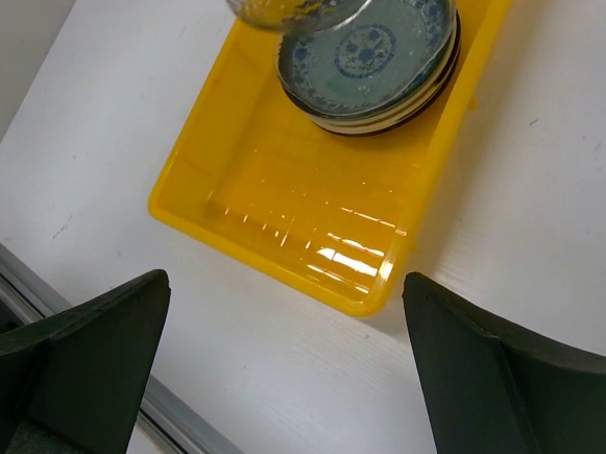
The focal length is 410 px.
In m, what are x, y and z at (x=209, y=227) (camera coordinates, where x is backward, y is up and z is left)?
(-0.414, 0.000, 0.095)

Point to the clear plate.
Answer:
(303,5)

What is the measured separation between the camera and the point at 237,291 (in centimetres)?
39.0

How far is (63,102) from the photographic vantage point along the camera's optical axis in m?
0.621

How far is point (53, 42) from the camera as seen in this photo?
689 mm

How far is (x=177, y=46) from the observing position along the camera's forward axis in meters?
0.534

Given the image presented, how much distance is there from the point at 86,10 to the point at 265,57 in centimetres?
43.7

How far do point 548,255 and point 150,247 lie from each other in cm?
38.3

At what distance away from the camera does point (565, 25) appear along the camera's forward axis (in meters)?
0.323

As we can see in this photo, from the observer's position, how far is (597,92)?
0.300m

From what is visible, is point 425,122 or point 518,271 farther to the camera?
point 425,122

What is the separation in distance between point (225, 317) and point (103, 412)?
11.46 inches

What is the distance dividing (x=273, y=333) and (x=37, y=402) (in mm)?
294

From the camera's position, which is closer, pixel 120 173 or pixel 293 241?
pixel 293 241

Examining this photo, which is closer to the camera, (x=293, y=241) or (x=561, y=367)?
(x=561, y=367)

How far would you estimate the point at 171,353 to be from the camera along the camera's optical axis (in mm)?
405

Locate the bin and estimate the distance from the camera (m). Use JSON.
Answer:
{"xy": [281, 200], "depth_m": 0.394}

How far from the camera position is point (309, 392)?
33.3cm

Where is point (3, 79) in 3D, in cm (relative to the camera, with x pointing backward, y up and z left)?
(-65.2, 23.8, 48.5)
